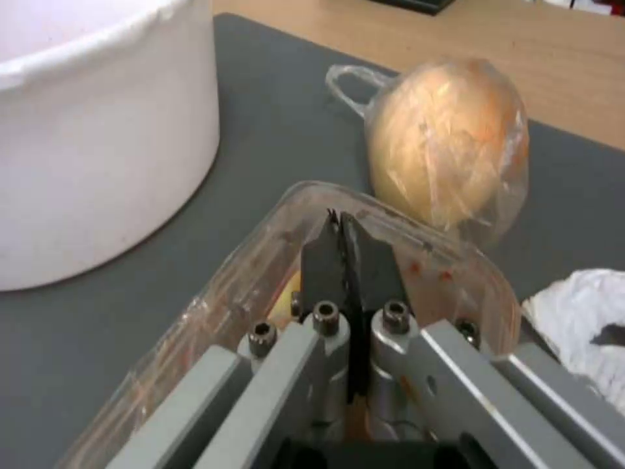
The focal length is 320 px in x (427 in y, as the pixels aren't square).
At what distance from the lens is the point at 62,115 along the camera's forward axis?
127mm

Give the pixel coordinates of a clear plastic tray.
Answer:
[260,261]

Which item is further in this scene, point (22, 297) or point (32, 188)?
point (22, 297)

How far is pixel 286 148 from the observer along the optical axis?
0.24 metres

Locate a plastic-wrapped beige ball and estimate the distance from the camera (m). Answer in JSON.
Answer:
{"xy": [449, 143], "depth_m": 0.160}

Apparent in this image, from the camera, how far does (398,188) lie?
0.575ft

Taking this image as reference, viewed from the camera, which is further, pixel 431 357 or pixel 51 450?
pixel 51 450

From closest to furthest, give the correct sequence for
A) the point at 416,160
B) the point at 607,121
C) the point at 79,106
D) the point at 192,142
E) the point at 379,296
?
the point at 379,296 → the point at 79,106 → the point at 416,160 → the point at 192,142 → the point at 607,121

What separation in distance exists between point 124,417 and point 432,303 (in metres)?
0.15

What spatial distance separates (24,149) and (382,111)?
0.563 feet

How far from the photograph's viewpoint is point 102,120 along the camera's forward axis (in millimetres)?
140

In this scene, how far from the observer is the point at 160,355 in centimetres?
15.3

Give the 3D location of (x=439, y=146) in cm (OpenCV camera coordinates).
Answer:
(6.4, -3.3, 16.2)

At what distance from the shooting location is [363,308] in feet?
0.32

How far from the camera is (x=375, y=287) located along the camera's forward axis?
103 mm

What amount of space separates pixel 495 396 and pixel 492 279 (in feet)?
0.35

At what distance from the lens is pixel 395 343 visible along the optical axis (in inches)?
3.43

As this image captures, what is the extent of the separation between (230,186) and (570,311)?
0.659 feet

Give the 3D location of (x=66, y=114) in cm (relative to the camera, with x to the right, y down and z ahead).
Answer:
(-10.1, -3.6, 12.8)
